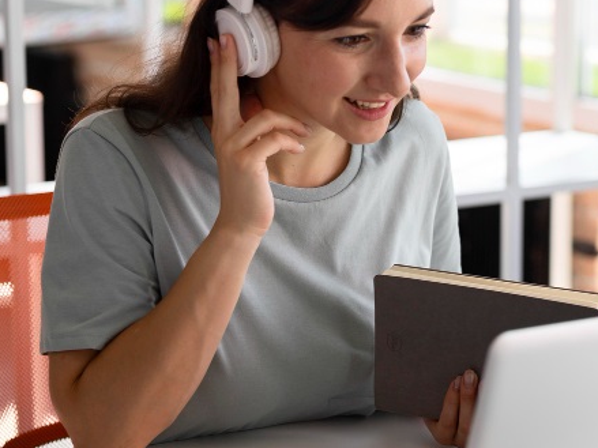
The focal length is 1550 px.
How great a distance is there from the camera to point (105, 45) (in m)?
6.28

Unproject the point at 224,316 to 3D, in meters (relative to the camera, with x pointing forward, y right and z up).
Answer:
(1.45, -0.07, -0.09)

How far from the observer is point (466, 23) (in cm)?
374

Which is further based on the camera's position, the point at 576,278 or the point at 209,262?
the point at 576,278

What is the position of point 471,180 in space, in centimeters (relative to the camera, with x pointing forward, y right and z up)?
(279, 31, 8)

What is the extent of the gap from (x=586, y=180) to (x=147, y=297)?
143cm

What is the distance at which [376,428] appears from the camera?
1542mm

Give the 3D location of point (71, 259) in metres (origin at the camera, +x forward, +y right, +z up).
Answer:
(1.49, -0.22, -0.03)

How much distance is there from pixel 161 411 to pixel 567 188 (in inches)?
58.9

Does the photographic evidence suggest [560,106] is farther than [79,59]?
No

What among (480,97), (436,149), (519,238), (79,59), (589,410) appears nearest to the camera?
(589,410)

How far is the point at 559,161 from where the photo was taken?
2930mm

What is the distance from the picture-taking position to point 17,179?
7.81 feet

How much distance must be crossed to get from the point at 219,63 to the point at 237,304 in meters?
0.25

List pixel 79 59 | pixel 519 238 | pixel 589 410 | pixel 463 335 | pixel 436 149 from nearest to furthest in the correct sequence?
pixel 589 410 → pixel 463 335 → pixel 436 149 → pixel 519 238 → pixel 79 59

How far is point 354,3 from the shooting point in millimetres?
1474

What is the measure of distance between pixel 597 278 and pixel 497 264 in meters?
0.20

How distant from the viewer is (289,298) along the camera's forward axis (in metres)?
1.60

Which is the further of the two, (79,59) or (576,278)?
(79,59)

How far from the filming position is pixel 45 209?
1.80 metres

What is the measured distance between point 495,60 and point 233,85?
7.34 ft

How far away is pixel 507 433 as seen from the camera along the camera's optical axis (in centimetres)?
107

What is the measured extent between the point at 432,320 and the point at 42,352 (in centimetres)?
37
